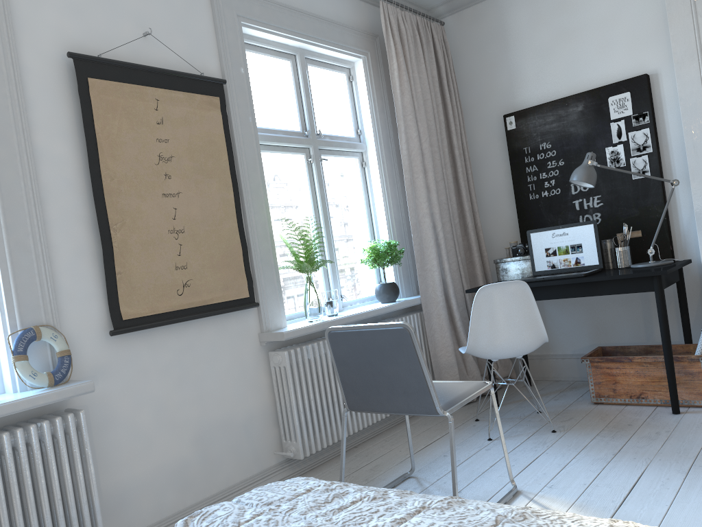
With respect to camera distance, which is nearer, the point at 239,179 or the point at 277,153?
the point at 239,179

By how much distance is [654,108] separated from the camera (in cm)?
375

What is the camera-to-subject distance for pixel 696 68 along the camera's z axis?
345 centimetres

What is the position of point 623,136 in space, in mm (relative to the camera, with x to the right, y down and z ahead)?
(1713, -866, 3822)

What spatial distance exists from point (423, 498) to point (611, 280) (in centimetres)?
260

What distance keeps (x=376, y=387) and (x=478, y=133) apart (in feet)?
8.99

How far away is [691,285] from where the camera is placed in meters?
3.73

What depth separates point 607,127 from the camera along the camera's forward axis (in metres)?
3.87

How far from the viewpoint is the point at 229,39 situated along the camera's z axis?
3.09 meters

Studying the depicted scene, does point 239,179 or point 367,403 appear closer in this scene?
point 367,403

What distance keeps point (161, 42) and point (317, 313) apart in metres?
1.51

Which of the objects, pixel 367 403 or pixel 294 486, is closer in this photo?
pixel 294 486

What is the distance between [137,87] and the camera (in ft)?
8.57

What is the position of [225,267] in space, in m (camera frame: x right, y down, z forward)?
(-0.60, -0.03, 2.90)

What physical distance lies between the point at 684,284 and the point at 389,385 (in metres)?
2.24

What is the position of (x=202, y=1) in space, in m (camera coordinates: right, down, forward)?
(-0.73, -1.35, 3.00)

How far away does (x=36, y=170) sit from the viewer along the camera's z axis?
2296 mm

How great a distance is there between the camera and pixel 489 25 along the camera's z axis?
4.35 m

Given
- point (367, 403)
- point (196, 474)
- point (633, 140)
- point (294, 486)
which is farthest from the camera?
point (633, 140)

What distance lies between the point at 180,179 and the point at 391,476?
1.70 metres

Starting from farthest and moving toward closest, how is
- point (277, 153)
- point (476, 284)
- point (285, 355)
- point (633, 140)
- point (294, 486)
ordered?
1. point (476, 284)
2. point (633, 140)
3. point (277, 153)
4. point (285, 355)
5. point (294, 486)

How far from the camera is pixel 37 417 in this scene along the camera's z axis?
7.25 feet

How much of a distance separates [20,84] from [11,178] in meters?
0.36
